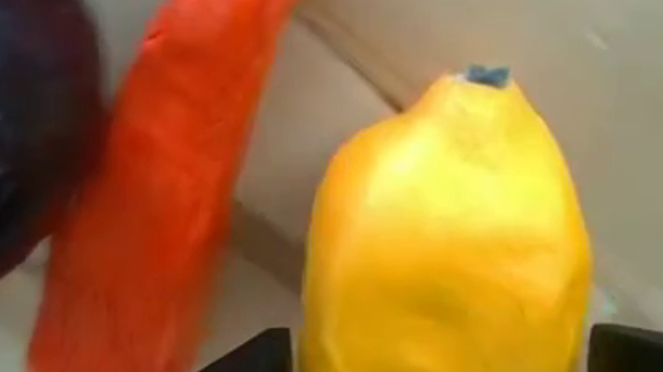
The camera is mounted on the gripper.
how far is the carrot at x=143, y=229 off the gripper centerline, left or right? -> 2.0 in to the left, more or less.
